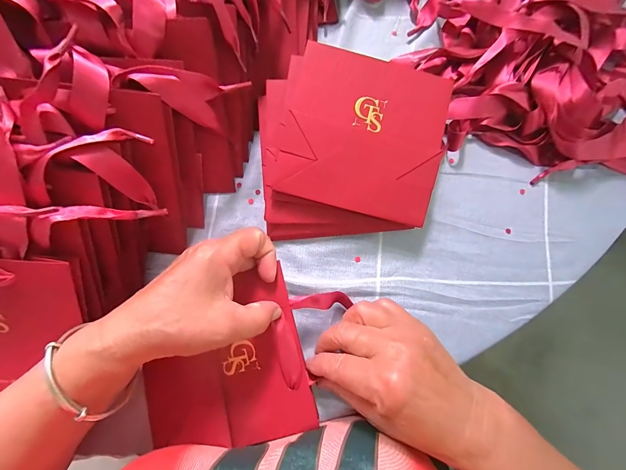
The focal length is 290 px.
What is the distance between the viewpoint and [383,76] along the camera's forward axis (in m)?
0.27

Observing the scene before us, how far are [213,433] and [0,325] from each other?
0.18 meters

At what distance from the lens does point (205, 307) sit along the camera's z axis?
0.19m

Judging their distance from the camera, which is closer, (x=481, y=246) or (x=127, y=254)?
(x=127, y=254)

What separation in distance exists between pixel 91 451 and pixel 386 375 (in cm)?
24.5

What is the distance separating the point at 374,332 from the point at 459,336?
0.11 metres

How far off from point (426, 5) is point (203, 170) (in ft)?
1.03

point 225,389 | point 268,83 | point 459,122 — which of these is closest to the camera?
point 225,389

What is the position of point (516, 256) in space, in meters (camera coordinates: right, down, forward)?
(0.201, 0.021, 0.289)

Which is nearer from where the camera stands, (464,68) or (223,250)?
(223,250)

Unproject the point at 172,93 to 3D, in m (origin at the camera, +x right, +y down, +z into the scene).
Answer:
(-0.104, -0.105, 0.217)

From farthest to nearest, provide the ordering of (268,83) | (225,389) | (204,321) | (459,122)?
1. (459,122)
2. (268,83)
3. (225,389)
4. (204,321)

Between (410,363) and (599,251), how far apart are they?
0.826 ft

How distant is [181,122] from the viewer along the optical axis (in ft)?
0.77

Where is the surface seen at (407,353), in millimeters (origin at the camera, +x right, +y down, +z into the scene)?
(64, 79, 196)

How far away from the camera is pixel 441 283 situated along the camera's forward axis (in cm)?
27.9

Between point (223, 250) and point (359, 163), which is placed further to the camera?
point (359, 163)

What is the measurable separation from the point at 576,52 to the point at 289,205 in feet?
1.13

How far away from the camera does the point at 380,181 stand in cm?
25.8

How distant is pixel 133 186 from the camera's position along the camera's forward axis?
226mm

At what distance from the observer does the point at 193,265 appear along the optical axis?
192 millimetres

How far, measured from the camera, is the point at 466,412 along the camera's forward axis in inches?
7.59

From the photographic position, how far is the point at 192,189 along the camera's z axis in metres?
0.26
